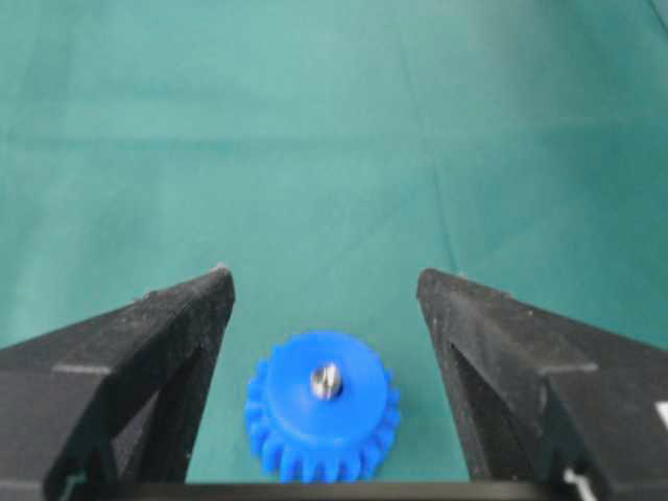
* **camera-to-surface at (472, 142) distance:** 412 mm
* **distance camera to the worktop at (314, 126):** 407 mm
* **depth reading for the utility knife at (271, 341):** Can't see any utility knife
